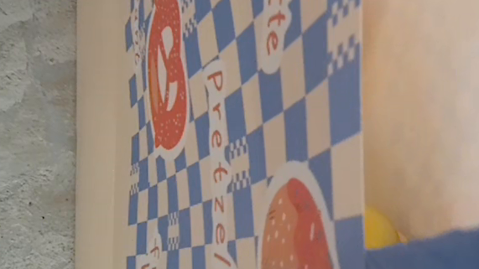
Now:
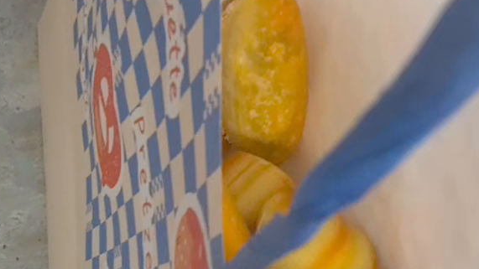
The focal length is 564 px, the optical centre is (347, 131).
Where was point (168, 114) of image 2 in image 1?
[262, 68]
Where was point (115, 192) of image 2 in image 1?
[173, 154]
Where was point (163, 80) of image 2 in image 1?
[257, 28]
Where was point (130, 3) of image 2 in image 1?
out of view
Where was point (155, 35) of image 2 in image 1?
out of view
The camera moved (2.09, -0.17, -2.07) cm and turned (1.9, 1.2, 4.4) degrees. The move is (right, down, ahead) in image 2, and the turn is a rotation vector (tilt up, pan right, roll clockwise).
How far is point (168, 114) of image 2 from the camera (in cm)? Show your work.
Match in image 1: (262, 68)
Lens distortion: small
Without the rotation = (262, 68) rotated by (-1.9, -1.2, -4.4) degrees = (246, 94)
Shift in x = 246 - 168 = 78 px
Pixels from centre = 246 - 347 = -101 px
Depth = (focal length × move right - pixels from centre × move ahead) / shift = (564 × 2.09 - (-101) × (-2.07)) / 78 = (1178.76 - 209.07) / 78 = 969.69 / 78 = 12.4 cm
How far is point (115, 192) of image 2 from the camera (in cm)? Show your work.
Match in image 1: (173, 154)
Lens distortion: small
Without the rotation = (173, 154) rotated by (-1.9, -1.2, -4.4) degrees = (163, 187)
Shift in x = 163 - 115 = 48 px
Pixels from centre = 163 - 347 = -184 px
Depth = (focal length × move right - pixels from centre × move ahead) / shift = (564 × 2.09 - (-184) × (-2.07)) / 48 = (1178.76 - 380.88) / 48 = 797.88 / 48 = 16.6 cm
